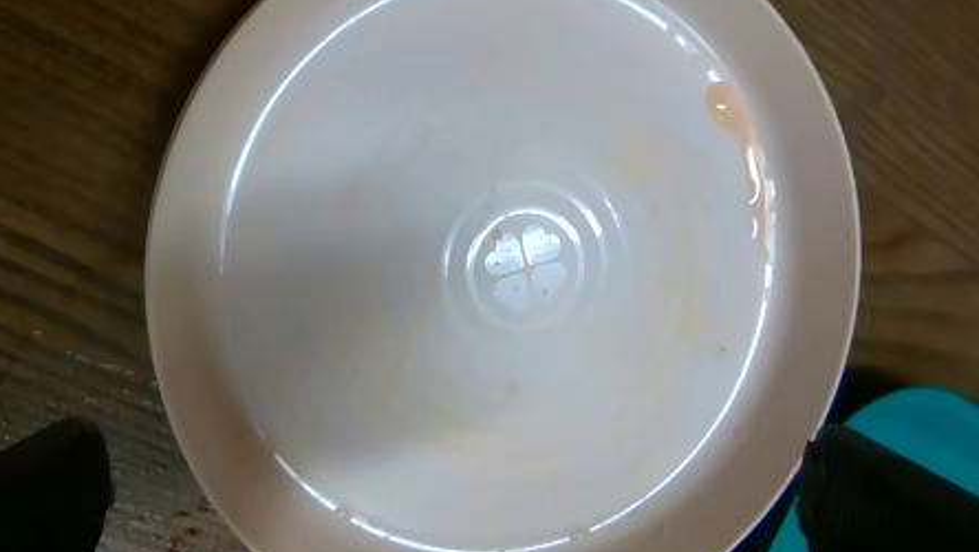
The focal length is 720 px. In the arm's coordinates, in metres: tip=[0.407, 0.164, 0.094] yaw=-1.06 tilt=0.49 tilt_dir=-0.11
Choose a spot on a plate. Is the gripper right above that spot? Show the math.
Plate: at (506, 266)
Spot straight below the gripper: (344, 312)
Offset right in the picture ≈ 0.045 m
Offset up in the picture ≈ 0.010 m
Picture right, in the arm's axes = (cos(yaw), sin(yaw)) = (cos(-1.06), sin(-1.06)) = (0.489, -0.872)
Picture up, in the arm's axes = (-sin(yaw), cos(yaw)) = (0.872, 0.489)
Move = offset right × picture right + offset up × picture up = 0.045 × (0.489, -0.872) + 0.010 × (0.872, 0.489) = (0.031, -0.034) m
Target = tip + move = (0.407, 0.164) + (0.031, -0.034) = (0.438, 0.130) m
Distance to move = √(0.031² + (-0.034)²) = 0.046 m
Lined up (within 0.02 m)? 0.046 ≥ 0.02, so no
